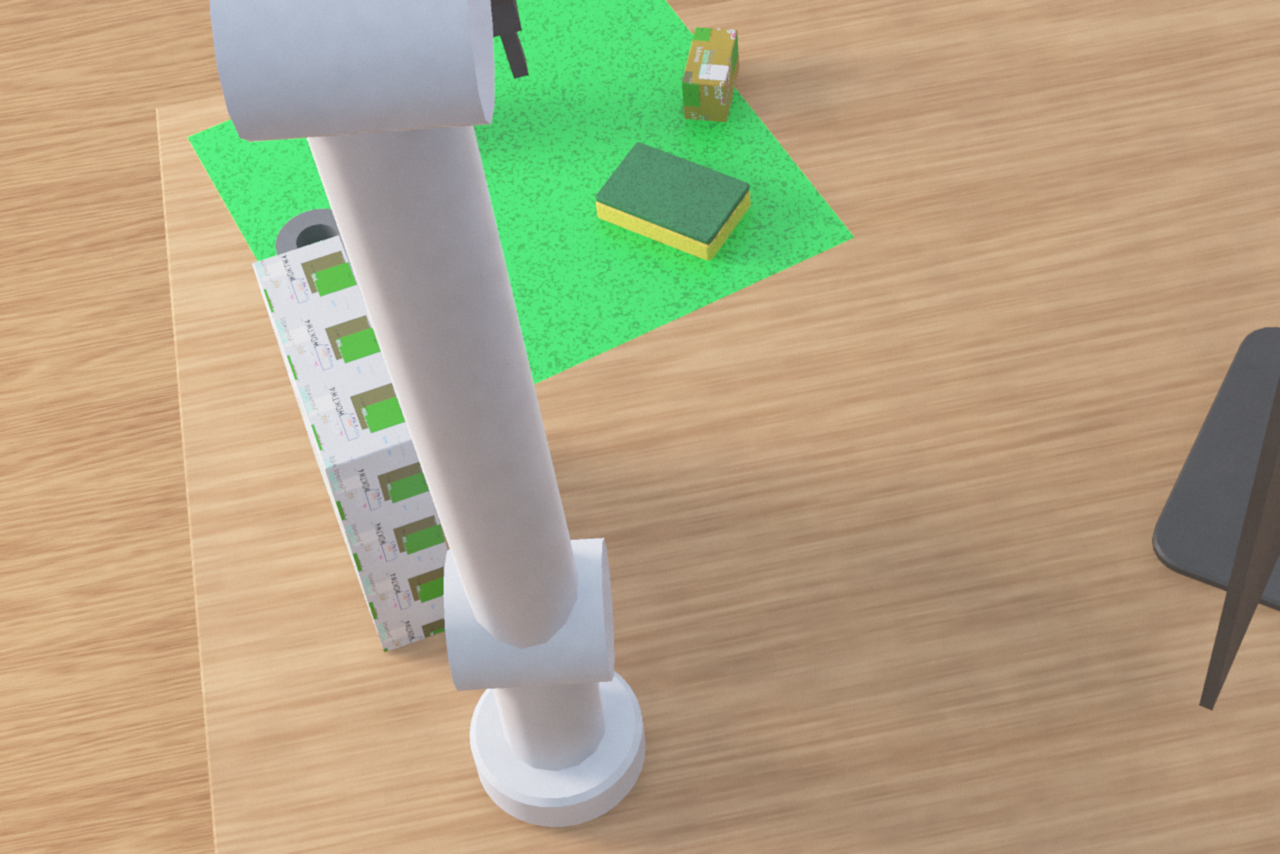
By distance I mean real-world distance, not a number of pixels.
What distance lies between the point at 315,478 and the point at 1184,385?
2.001ft

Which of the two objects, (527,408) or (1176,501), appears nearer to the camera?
(527,408)

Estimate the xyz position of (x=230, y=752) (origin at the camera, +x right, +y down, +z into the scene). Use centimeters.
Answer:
(-26.4, 21.0, 147.2)

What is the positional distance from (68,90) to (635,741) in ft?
6.143

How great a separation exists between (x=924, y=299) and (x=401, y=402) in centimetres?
68.3

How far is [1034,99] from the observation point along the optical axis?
5.772ft

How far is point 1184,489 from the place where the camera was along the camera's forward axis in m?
1.524

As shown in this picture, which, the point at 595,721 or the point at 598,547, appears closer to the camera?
the point at 598,547

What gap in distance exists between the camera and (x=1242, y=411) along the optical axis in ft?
5.112

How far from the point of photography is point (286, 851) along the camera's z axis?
56.19 inches

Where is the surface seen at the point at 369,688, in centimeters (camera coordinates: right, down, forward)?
(-17.7, 17.1, 149.3)

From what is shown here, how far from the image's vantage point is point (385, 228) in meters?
0.896

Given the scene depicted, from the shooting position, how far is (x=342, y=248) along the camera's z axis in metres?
1.440

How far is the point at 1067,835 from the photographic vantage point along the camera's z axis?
1393 mm

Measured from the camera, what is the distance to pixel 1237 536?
149.9 centimetres

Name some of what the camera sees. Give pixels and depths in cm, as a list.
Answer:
- sponge (673,200): 169.2 cm

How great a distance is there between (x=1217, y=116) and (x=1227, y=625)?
0.619 metres

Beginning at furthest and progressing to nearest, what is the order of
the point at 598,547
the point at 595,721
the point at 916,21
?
the point at 916,21, the point at 595,721, the point at 598,547
